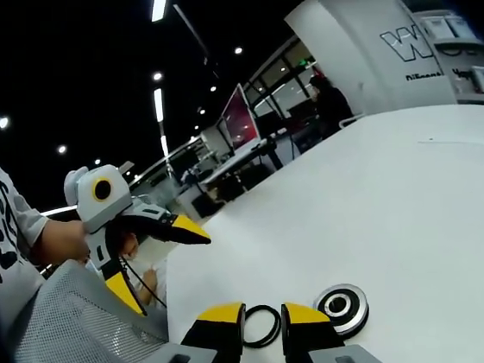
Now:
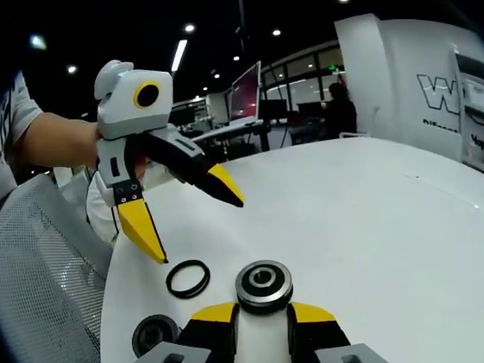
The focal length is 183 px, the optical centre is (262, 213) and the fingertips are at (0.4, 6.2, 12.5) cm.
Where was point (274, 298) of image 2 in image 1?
[353, 323]
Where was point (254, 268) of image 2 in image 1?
[327, 296]
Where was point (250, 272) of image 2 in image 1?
[324, 302]
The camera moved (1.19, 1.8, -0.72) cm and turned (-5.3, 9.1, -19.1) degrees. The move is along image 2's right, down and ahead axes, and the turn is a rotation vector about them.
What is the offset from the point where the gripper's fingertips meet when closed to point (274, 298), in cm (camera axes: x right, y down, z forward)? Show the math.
In image 1: (353, 323)
Lens distortion: too large to triangulate
Depth ≈ 11.0 cm
Right of the camera ≈ 0.8 cm
Down from the camera ≈ 5.5 cm
Offset = (right, down, depth) - fingertips = (0.8, 5.5, 11.0) - (0.4, 6.2, 12.5) = (0.4, -0.7, -1.5) cm
Would closing now pinch that exact spot? yes
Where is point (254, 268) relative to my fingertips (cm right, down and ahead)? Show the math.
In image 1: (327, 296)
Lens distortion: too large to triangulate
Depth ≈ 13.6 cm
Right of the camera ≈ -0.7 cm
Down from the camera ≈ 4.2 cm
Offset = (right, down, depth) - fingertips = (-0.7, 4.2, 13.6) - (0.4, 6.2, 12.5) = (-1.1, -2.0, 1.1) cm
Would closing now pinch that exact spot? no
